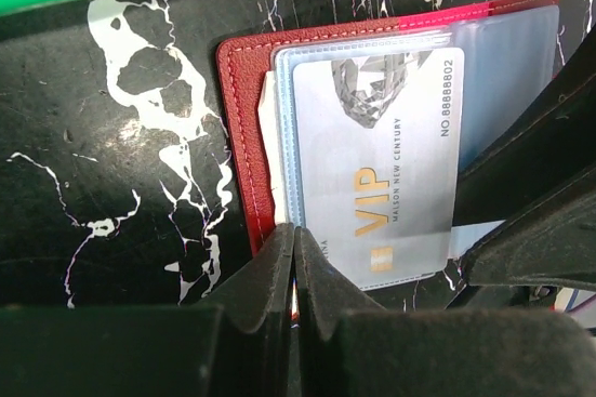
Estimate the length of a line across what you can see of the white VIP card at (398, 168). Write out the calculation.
Actual size ~ 5.5 cm
Endpoints: (301, 176), (457, 164)
Size in pixels = sqrt((457 - 301)**2 + (176 - 164)**2) = 156 px
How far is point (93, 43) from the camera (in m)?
0.10
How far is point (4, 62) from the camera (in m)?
0.09
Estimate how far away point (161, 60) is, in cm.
11.3
